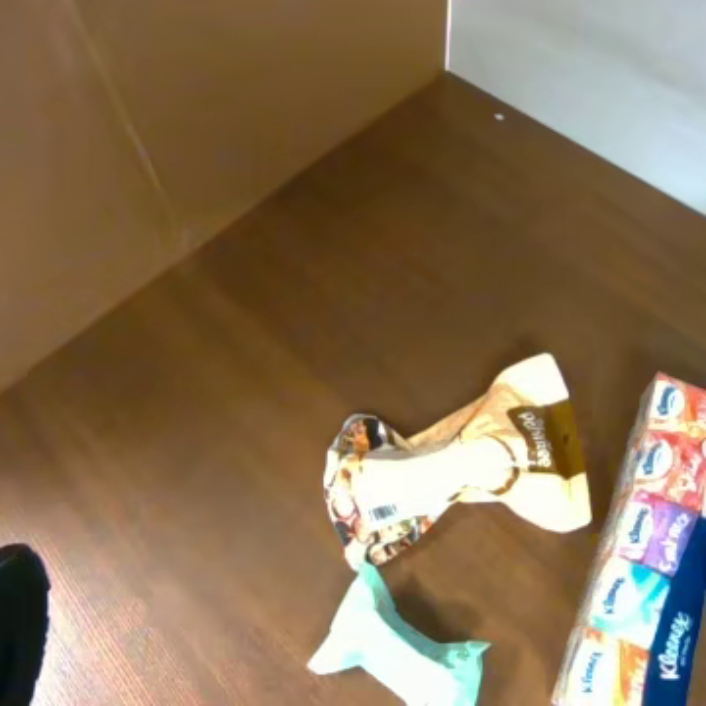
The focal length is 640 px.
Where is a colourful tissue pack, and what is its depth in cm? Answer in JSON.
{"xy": [636, 628], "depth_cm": 43.2}
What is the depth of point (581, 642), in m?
0.434
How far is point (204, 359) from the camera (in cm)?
61.7
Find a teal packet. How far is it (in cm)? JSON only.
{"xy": [428, 669], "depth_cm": 43.1}
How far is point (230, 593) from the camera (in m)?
0.506
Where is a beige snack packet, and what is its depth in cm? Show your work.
Location: (497, 453)
Endpoints: (325, 488), (577, 438)
Span in pixels = sqrt((577 - 325)^2 + (488 - 438)^2) = 257 px
Real span ≈ 21.5 cm
Distance from the camera = focal length * real span / span in pixels = 640 * 21.5 / 257 = 53.5 cm
